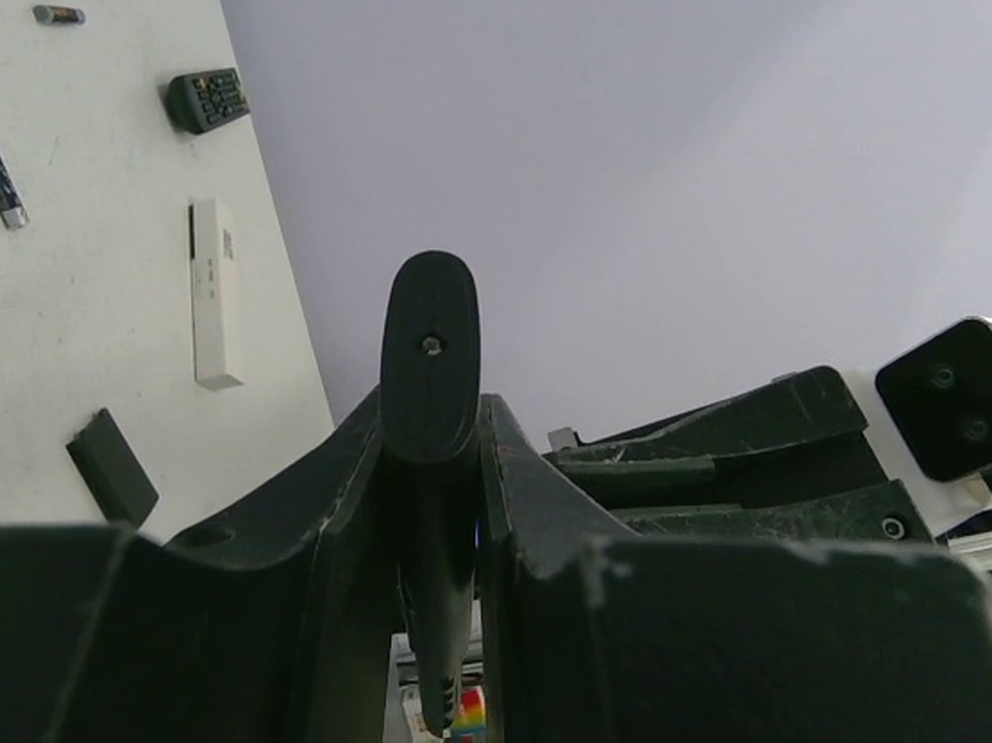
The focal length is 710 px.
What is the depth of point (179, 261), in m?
0.52
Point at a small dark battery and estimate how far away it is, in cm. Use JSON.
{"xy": [8, 202], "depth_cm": 34.1}
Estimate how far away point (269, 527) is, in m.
0.07
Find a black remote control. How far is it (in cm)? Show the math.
Pixel: (202, 100)
Opposite edges: (195, 73), (214, 127)
Span in pixels = √((214 − 195)² + (127 − 73)²) = 57 px
Actual span ≈ 4.4 cm
Distance = focal length × actual span ÷ span in pixels = 710 × 4.4 ÷ 57 = 54.8 cm
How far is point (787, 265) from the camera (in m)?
0.81
